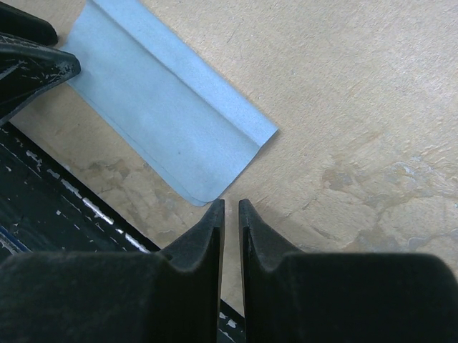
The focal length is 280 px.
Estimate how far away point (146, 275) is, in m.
0.033
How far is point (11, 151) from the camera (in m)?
0.191
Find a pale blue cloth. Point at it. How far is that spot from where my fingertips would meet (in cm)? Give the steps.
Where the fingertips would meet: at (231, 205), depth ≈ 15.0 cm
Pale blue cloth: at (183, 118), depth ≈ 16.6 cm
Ahead = object depth - fingertip depth = 16.6 - 15.0 = 1.6 cm
Right of the fingertips ≈ -2.9 cm
Down from the fingertips ≈ -5.0 cm
Distance = √(ahead² + right² + down²) = √(1.6² + (-2.9)² + (-5.0)²) = 6.0 cm
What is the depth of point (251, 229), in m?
0.100
